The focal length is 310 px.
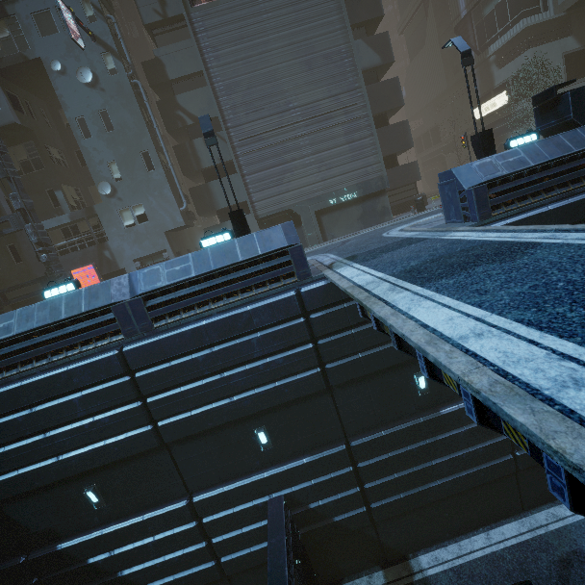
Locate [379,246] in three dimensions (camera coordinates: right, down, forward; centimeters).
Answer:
(344, -182, 1203)

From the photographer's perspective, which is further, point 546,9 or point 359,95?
point 546,9

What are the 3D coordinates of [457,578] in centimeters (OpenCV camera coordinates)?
(608, 1050, 1141)

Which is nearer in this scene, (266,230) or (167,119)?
(266,230)

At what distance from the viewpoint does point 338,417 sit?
11408mm

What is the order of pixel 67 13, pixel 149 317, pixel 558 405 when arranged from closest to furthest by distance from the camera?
1. pixel 558 405
2. pixel 149 317
3. pixel 67 13

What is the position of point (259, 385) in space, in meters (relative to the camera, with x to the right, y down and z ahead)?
(-1.11, 3.13, 10.53)

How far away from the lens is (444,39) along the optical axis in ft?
120

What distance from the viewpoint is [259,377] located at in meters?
10.4

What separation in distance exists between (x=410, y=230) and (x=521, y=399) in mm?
12340

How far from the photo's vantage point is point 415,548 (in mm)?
12593

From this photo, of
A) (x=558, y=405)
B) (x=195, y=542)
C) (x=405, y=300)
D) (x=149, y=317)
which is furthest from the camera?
(x=195, y=542)

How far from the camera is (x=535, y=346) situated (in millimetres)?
3032

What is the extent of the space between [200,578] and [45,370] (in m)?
9.49

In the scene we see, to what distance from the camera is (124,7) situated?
28.6m

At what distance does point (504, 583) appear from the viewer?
1084 centimetres

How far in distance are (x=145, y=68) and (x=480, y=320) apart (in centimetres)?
2588

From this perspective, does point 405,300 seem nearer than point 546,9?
Yes

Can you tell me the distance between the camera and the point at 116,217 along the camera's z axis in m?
21.0

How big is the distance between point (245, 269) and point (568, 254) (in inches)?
315

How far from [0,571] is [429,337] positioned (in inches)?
654

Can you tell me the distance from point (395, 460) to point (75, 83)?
2709 cm

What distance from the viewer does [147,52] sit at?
96.6 feet
